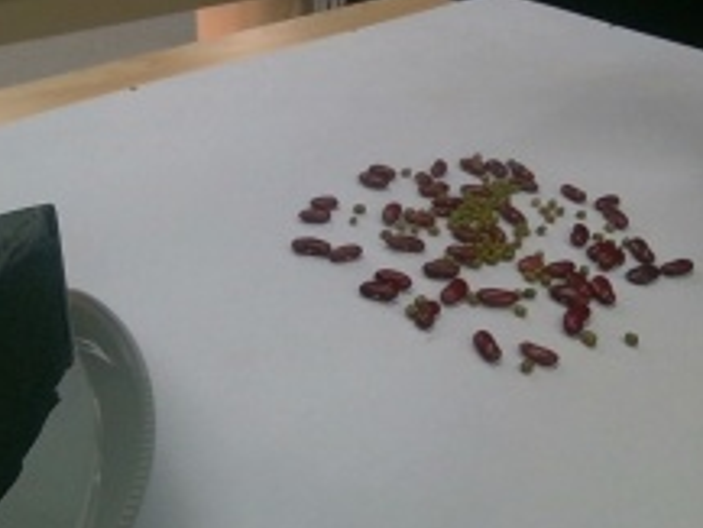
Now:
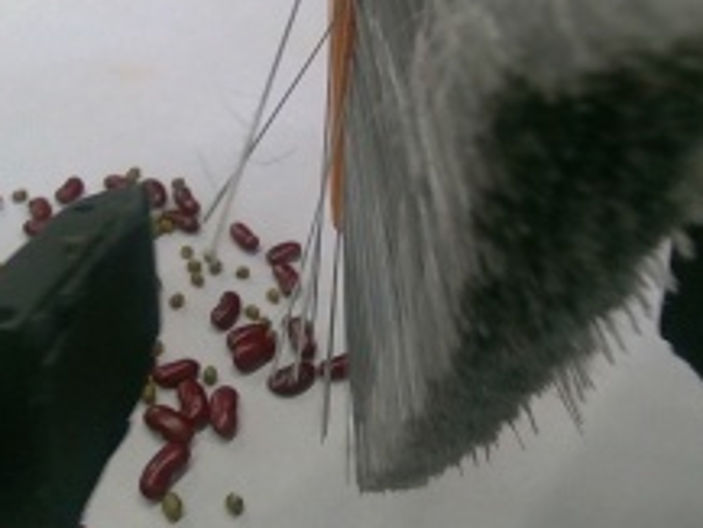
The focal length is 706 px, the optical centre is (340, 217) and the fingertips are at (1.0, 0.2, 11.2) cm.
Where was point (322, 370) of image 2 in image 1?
[662, 270]
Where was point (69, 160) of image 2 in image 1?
[430, 149]
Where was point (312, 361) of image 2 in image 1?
[654, 264]
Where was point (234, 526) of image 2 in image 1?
[635, 352]
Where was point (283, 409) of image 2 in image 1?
[642, 292]
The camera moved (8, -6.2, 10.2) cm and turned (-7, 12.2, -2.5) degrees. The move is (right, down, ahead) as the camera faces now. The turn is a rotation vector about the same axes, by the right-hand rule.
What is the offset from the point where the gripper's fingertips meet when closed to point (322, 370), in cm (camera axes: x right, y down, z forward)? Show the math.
In image 1: (662, 270)
Lens distortion: small
Corrected for the turn = (662, 270) rotated by (7, -12.2, 2.5) degrees = (493, 193)
Disparity in y = 193 − 370 = -177 px
Pixels from centre = 193 − 217 = -24 px
Depth = (focal length × move down − pixels from centre × move ahead) ÷ disparity = (706 × (-6.2) − (-24) × 10.2) ÷ (-177) = (-4377.2 − (-244.8)) ÷ (-177) = -4132.4 ÷ (-177) = 23.3 cm
Right of the camera = (x − centre x) × depth ÷ focal length = (322 − 340) × 23.3 ÷ 706 = -0.6 cm
Down from the camera = (y − centre y) × depth ÷ focal length = (370 − 217) × 23.3 ÷ 706 = 5.0 cm
From the fingertips = (right, down, depth) − fingertips = (-0.6, 5.0, 23.3) − (1.0, 0.2, 11.2) = (-1.6, 4.8, 12.1) cm
Between the fingers? no
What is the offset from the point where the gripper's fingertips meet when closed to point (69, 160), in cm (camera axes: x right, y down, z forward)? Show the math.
In image 1: (430, 149)
Lens distortion: small
Corrected for the turn = (430, 149) rotated by (7, -12.2, 2.5) degrees = (284, 61)
Disparity in x = 284 − 69 = 215 px
Pixels from centre = 284 − 340 = -56 px
Depth = (focal length × move right − pixels from centre × move ahead) ÷ disparity = (706 × 8 − (-56) × 10.2) ÷ 215 = (5648 − (-571.2)) ÷ 215 = 6219.2 ÷ 215 = 28.9 cm
Right of the camera = (x − centre x) × depth ÷ focal length = (69 − 340) × 28.9 ÷ 706 = -11.1 cm
Down from the camera = (y − centre y) × depth ÷ focal length = (160 − 217) × 28.9 ÷ 706 = -2.3 cm
From the fingertips = (right, down, depth) − fingertips = (-11.1, -2.3, 28.9) − (1.0, 0.2, 11.2) = (-12.1, -2.5, 17.7) cm
Between the fingers? no
